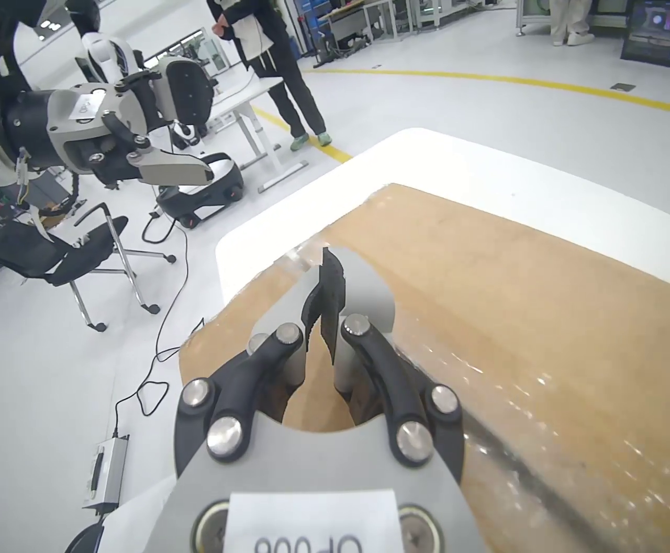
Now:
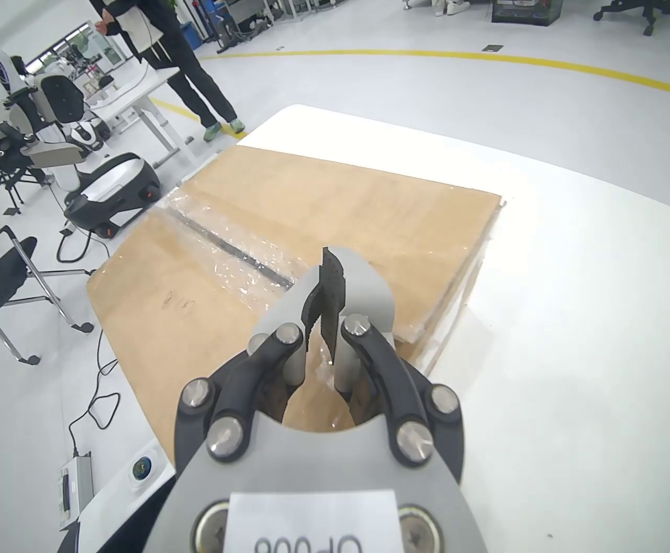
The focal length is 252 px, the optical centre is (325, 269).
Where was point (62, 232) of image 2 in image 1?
[150, 214]
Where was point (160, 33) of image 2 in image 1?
[270, 43]
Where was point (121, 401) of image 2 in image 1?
[169, 392]
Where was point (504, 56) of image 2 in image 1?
[635, 98]
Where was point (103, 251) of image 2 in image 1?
[182, 239]
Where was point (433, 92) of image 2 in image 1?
[548, 126]
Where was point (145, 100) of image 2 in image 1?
[246, 106]
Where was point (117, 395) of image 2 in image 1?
[166, 384]
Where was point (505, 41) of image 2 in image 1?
[638, 81]
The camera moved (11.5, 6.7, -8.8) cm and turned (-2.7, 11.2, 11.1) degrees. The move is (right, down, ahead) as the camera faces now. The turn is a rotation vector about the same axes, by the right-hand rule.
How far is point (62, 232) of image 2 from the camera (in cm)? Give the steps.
In image 1: (150, 214)
Lens distortion: too large to triangulate
Estimated depth ≈ 207.6 cm
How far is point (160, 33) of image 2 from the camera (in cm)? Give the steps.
In image 1: (270, 43)
Lens distortion: too large to triangulate
Estimated depth ≈ 160.9 cm
